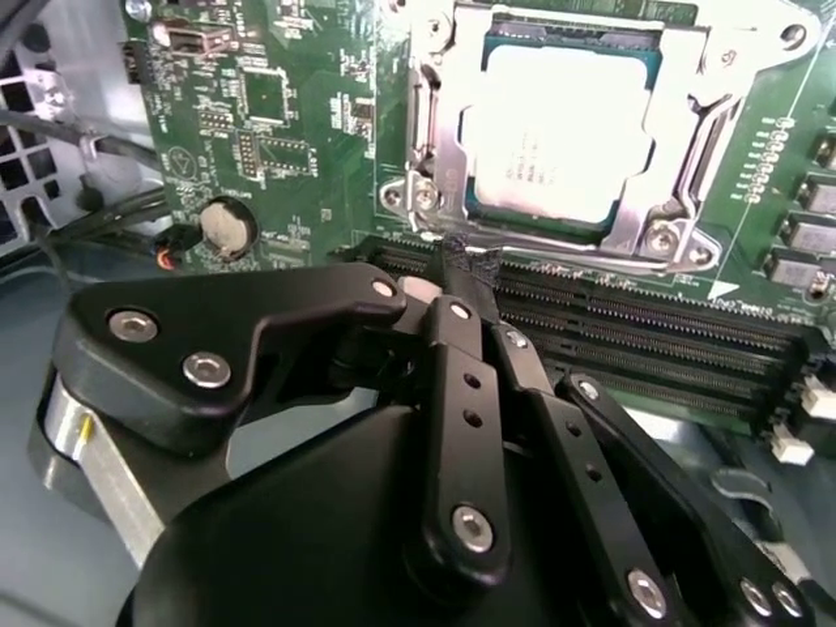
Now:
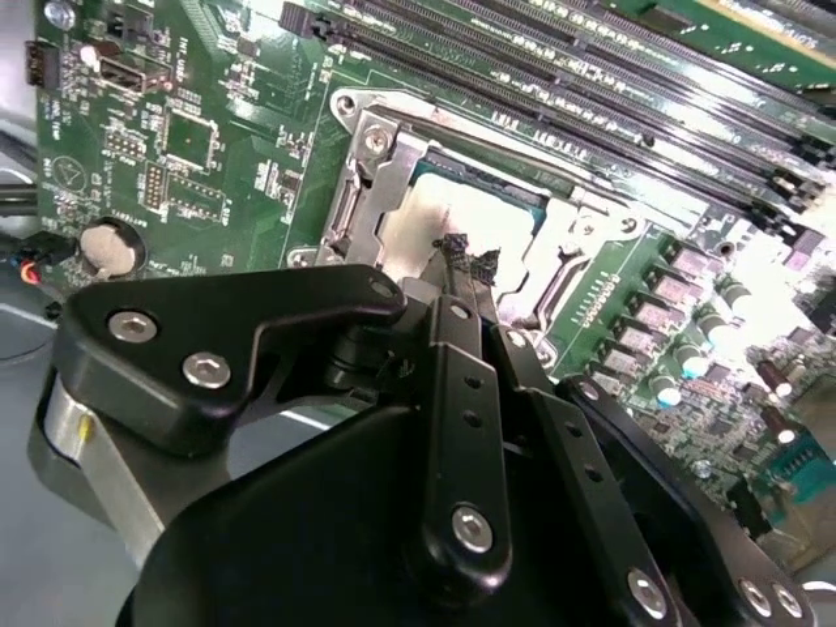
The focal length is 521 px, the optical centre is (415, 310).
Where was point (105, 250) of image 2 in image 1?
[220, 227]
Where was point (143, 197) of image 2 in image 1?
[241, 168]
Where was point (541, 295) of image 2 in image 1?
[679, 170]
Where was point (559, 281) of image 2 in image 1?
[701, 144]
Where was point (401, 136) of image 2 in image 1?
[459, 12]
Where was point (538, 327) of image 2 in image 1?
[685, 213]
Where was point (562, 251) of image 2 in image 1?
[696, 102]
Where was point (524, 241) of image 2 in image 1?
[639, 100]
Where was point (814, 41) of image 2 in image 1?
out of view
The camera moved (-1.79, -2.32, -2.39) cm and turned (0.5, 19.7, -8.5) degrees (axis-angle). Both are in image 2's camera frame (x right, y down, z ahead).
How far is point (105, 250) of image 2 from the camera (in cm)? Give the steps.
In image 1: (220, 227)
Lens distortion: small
Corrected for the turn = (220, 227) rotated by (-0.5, -19.7, 8.5) degrees = (-5, 165)
Parallax in x = -5 - 105 = -110 px
Pixels from centre = -5 - 415 = -420 px
Depth = (focal length · move right - pixels from centre · move ahead) / parallax = (521 · (-1.79) - (-420) · (-2.39)) / (-110) = (-932.59 - 1003.8) / (-110) = -1936.39 / (-110) = 17.6 cm
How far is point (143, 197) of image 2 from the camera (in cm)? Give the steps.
In image 1: (241, 168)
Lens distortion: small
Corrected for the turn = (241, 168) rotated by (-0.5, -19.7, 8.5) degrees = (37, 102)
Parallax in x = 37 - 143 = -106 px
Pixels from centre = 37 - 415 = -378 px
Depth = (focal length · move right - pixels from centre · move ahead) / parallax = (521 · (-1.79) - (-378) · (-2.39)) / (-106) = (-932.59 - 903.42) / (-106) = -1836.01 / (-106) = 17.3 cm
